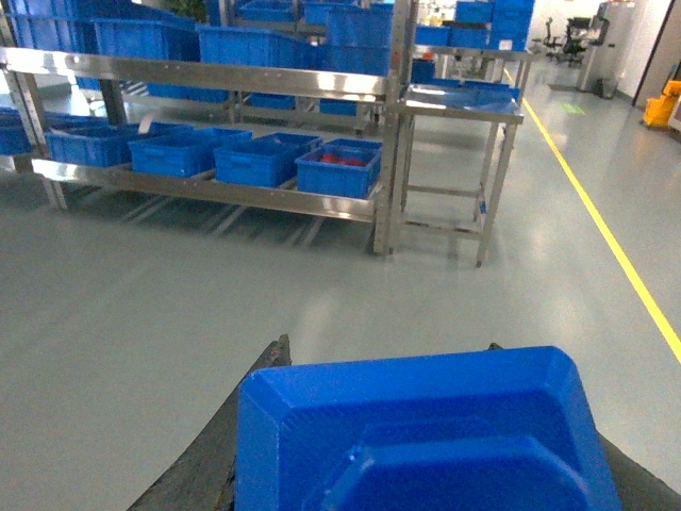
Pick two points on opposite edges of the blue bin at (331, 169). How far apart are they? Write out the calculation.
True span: about 38.8 cm
Opposite edges: (298, 166), (377, 175)
Apparent span = sqrt((377 - 298)^2 + (175 - 166)^2) = 80 px
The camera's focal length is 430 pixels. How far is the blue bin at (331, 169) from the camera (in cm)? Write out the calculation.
Depth = focal length * true span / apparent span = 430 * 38.8 / 80 = 208.6 cm
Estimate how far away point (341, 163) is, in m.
2.370
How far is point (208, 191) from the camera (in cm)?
216.8
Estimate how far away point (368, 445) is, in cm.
6.0
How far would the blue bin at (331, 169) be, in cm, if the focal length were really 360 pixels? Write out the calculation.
Depth = focal length * true span / apparent span = 360 * 38.8 / 80 = 174.6 cm
